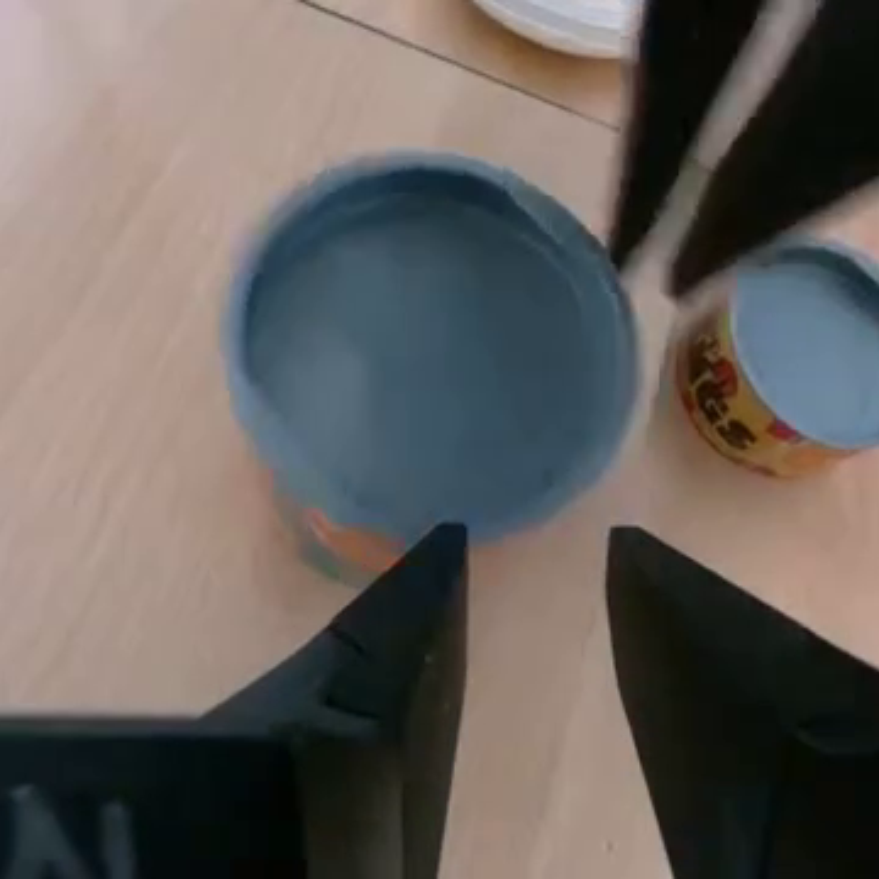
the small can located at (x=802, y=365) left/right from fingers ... right by 88 mm
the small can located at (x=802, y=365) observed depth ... 229 mm
